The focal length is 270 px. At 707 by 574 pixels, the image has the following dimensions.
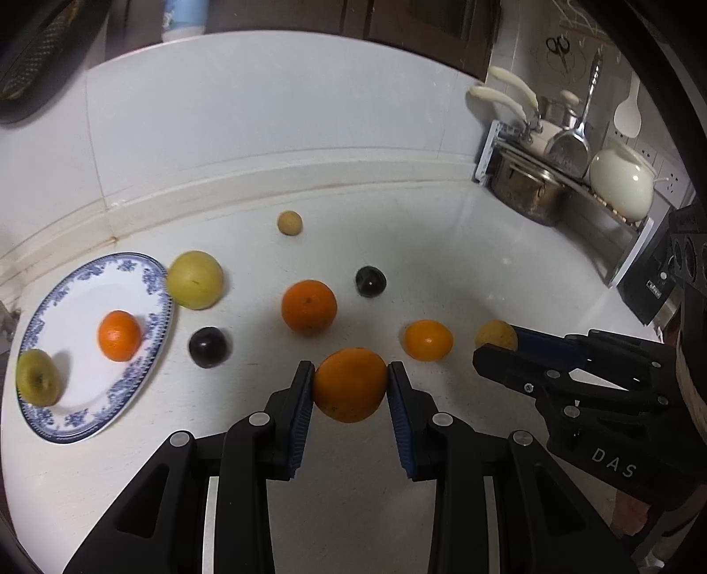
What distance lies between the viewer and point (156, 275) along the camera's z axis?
21.0 cm

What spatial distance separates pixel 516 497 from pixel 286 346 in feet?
0.578

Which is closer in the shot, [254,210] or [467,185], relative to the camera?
[254,210]

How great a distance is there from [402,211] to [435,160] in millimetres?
204

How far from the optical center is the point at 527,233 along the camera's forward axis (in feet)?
1.345

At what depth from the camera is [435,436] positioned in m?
0.072

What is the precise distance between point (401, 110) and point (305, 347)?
0.408 meters

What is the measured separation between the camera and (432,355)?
18.8 cm

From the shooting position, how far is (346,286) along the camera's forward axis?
24.8 cm

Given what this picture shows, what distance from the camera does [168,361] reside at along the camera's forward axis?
16.9 centimetres

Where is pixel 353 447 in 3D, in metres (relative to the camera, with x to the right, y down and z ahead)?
(0.002, 0.091, 0.150)

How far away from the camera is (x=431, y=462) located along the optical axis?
65 mm

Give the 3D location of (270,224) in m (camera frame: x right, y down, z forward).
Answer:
(-0.095, -0.090, 0.306)

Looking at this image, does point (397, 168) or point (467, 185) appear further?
point (467, 185)

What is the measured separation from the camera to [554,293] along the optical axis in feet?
0.961

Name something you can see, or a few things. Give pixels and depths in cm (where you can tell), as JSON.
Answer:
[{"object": "blue-patterned plate", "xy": [80, 292]}, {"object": "green apple", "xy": [39, 376]}, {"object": "tiled wall", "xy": [265, 111], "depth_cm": 27.9}, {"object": "yellow apple", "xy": [195, 279], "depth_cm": 18.2}, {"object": "small tan fruit", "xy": [290, 223], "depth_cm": 28.3}, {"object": "steel pot", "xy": [526, 186], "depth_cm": 42.6}]

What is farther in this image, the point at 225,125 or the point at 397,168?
the point at 397,168

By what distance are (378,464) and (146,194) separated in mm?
391
